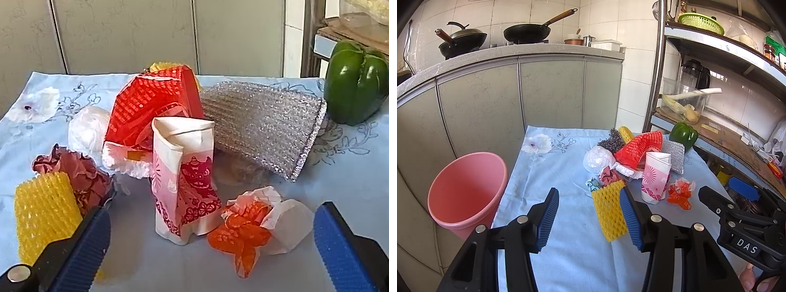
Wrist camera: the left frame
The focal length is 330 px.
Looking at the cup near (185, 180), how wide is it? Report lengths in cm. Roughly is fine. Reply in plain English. The estimated width of the cup near (185, 180) is 5 cm.
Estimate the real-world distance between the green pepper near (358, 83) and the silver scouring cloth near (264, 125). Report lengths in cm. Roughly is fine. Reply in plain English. The green pepper near (358, 83) and the silver scouring cloth near (264, 125) are 12 cm apart.
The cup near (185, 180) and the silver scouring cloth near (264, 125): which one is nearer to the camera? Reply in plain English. Depth-wise, of the cup near (185, 180) and the silver scouring cloth near (264, 125), the nearer is the cup.
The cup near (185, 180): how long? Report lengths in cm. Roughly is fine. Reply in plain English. The physical length of the cup near (185, 180) comes to roughly 9 cm.
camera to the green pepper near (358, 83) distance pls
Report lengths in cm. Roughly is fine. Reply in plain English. The distance from the camera to the green pepper near (358, 83) is 31 cm.
